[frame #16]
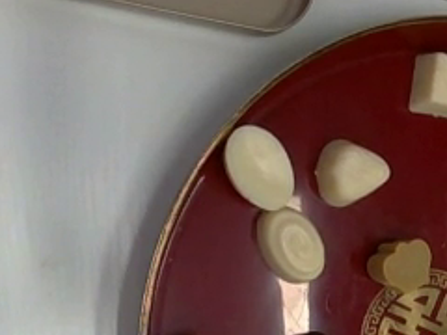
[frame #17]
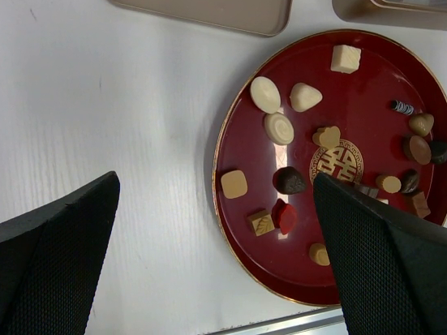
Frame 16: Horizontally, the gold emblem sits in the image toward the right.
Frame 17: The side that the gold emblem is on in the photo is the right.
